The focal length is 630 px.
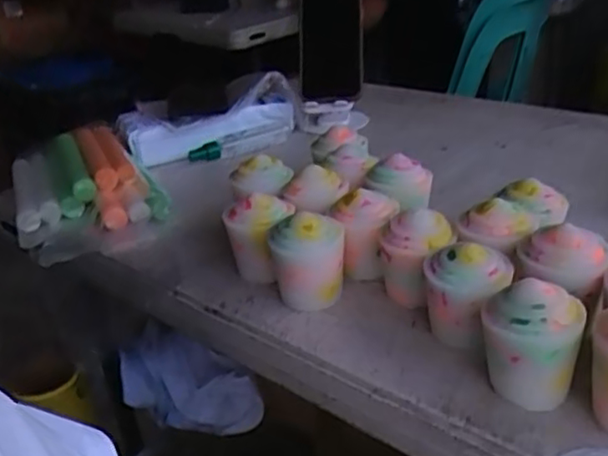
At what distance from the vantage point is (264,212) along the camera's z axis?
51.3 cm

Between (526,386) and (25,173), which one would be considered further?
(25,173)

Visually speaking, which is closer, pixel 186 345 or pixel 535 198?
pixel 535 198

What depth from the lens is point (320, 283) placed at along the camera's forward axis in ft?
1.536

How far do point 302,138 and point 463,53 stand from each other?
925mm

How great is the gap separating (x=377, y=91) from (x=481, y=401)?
71.3cm

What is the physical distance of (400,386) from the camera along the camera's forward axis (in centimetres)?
40.2

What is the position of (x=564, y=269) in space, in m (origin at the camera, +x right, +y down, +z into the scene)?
(0.164, 0.026, 0.397)

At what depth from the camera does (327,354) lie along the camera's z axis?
440mm

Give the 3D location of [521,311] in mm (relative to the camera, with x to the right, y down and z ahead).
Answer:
(122, 47, 353)

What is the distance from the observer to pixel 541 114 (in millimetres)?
835

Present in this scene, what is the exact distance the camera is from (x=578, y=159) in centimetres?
74.7

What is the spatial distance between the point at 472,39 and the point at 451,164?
889 mm

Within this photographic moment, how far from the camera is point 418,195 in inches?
20.77

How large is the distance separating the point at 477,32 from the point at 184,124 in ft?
3.164

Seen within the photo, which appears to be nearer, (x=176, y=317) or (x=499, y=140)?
(x=176, y=317)

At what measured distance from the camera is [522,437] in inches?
14.02

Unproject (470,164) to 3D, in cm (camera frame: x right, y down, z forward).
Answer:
(19.6, -7.4, 74.4)

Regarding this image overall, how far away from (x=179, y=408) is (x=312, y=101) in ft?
1.505

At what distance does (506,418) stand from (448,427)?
35 mm

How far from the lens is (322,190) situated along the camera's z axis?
53.1 cm

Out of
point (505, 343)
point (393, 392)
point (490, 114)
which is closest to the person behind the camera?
point (505, 343)

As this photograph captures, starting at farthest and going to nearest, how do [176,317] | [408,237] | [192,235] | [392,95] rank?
[392,95] > [192,235] > [176,317] > [408,237]
